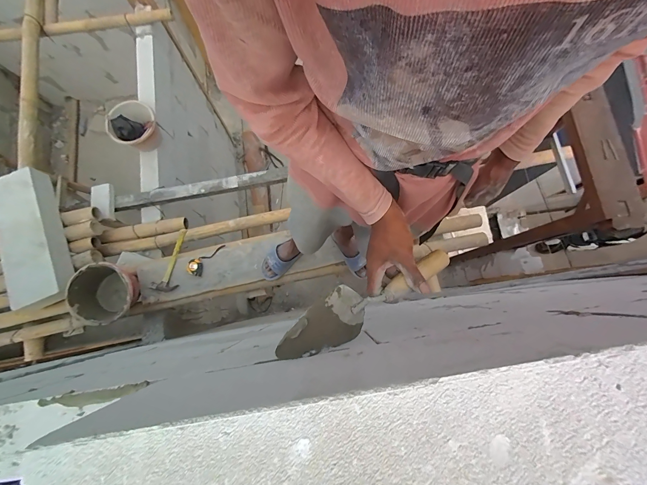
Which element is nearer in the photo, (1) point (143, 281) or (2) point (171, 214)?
(1) point (143, 281)

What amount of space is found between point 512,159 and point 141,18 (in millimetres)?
2021

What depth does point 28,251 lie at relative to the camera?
114.4 cm

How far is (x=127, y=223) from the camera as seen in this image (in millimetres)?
1400

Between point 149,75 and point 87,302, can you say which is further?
point 149,75

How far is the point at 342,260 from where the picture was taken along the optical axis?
1.30 meters

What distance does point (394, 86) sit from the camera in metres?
0.23

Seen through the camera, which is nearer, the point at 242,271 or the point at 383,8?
the point at 383,8

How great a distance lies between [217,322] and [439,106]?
2.07 metres

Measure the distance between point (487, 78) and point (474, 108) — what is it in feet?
0.11

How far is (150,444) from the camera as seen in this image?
8.71 inches

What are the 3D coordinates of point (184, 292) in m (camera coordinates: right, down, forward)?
(-0.587, 0.213, 1.220)

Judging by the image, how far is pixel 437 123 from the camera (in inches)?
10.61

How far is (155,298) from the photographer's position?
1227 millimetres

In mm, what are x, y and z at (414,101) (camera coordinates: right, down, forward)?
(77, -120, 246)

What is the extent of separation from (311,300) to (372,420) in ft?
8.07

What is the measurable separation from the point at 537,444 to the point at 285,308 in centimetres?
263.8

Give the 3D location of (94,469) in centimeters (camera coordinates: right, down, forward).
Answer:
(-17.3, 17.1, 21.8)

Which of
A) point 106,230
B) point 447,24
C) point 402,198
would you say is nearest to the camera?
point 447,24

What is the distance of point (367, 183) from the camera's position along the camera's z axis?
40.6 cm

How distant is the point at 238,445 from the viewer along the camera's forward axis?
0.22 m

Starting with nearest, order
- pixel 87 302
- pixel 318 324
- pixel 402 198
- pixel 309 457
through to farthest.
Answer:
1. pixel 309 457
2. pixel 318 324
3. pixel 402 198
4. pixel 87 302

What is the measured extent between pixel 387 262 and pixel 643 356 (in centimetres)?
26.3
